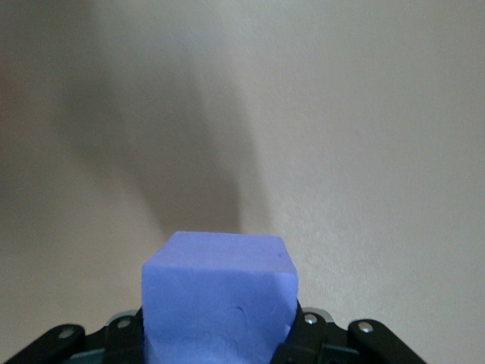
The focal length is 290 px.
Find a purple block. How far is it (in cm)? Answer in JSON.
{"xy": [220, 292], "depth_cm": 11.0}
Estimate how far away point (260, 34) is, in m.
0.226
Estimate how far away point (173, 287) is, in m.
0.109
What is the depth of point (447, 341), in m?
0.245
